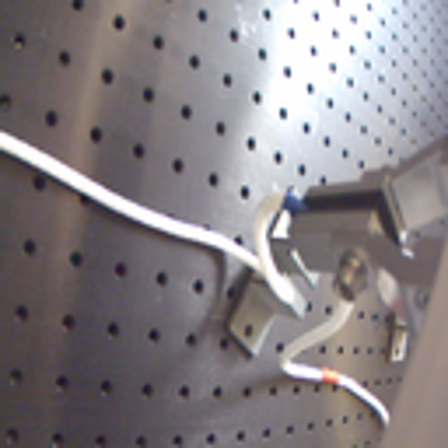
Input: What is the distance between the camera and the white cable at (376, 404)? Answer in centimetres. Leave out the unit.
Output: 33.0
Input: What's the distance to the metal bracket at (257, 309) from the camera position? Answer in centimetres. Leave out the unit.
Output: 24.1
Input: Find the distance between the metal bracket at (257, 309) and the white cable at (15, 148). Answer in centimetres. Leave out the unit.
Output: 16.3
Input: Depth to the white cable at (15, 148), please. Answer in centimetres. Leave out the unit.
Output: 15.0
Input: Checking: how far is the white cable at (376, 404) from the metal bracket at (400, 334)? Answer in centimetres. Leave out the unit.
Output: 6.4
